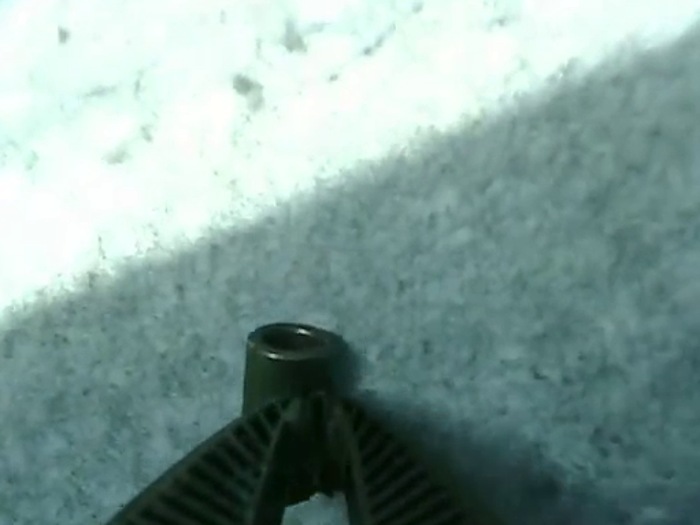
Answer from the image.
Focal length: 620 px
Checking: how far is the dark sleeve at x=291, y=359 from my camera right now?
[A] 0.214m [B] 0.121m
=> [B]
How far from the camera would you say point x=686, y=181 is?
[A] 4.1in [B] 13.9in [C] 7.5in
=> [A]
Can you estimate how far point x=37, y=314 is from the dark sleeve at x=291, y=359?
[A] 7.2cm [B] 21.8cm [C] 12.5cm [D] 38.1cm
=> [A]
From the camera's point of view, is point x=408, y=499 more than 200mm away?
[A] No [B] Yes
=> [A]
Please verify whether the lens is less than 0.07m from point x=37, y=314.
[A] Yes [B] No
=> [B]
